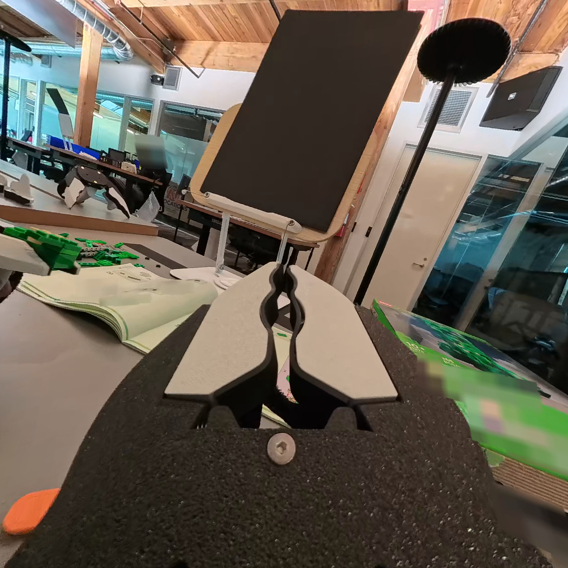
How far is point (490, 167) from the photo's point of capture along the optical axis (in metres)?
3.086

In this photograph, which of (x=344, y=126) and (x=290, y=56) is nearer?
(x=344, y=126)

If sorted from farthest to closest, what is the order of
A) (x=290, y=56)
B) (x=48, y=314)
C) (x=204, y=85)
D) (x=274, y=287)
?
(x=204, y=85) > (x=290, y=56) > (x=48, y=314) > (x=274, y=287)

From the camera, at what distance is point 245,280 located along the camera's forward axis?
11.0 centimetres

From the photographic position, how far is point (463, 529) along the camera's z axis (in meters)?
0.040

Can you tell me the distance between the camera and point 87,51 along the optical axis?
12.284 feet

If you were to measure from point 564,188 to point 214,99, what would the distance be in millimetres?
5442

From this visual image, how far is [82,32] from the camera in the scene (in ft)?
13.386

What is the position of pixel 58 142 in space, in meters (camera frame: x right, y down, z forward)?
(-2.835, -1.781, 2.999)

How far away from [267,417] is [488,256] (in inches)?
160.88

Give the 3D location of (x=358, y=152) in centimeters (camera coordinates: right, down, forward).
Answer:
(12.9, -22.7, 41.3)

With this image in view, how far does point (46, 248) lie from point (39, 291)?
0.194 metres

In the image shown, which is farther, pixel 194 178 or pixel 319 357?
pixel 194 178

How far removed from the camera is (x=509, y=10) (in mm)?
2347

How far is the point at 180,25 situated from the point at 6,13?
3143 millimetres

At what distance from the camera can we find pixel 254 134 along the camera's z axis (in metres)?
0.481

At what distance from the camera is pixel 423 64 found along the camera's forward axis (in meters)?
1.265

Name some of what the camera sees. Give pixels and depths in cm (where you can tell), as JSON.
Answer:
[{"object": "white stand", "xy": [253, 212], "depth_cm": 43.1}, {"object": "booklet", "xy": [117, 301]}]
